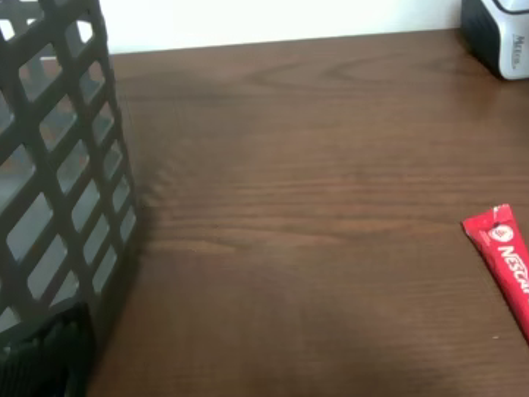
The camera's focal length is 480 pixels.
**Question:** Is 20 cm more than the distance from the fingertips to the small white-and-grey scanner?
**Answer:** no

